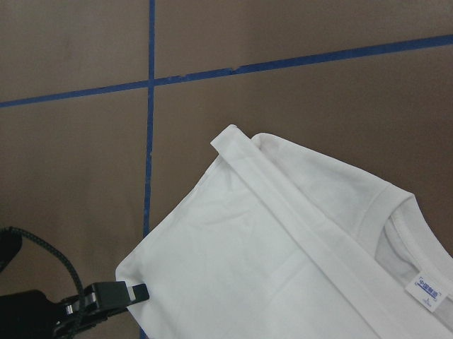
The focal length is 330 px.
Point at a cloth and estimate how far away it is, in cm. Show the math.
Location: (290, 244)
Edges: (151, 232), (431, 232)
Size in pixels = 431 − 151 = 280 px
Real size ≈ 32.7 cm
Distance from the camera = focal length × real size / size in pixels = 330 × 32.7 / 280 = 38.5 cm
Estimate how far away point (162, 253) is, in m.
0.437
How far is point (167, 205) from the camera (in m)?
0.444
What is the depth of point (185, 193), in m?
0.434
